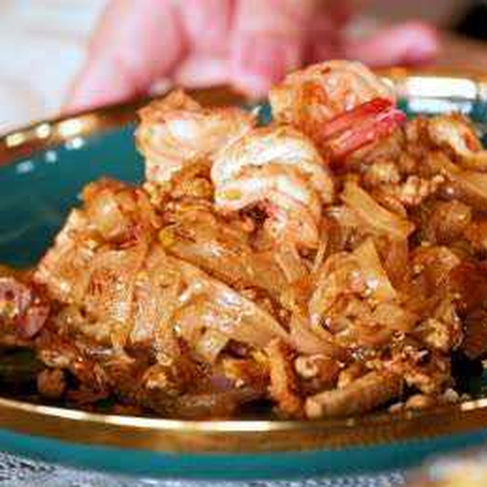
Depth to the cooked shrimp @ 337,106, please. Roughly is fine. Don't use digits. Fifty-four centimetres.
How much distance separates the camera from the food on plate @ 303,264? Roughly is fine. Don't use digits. Fifty-two centimetres.
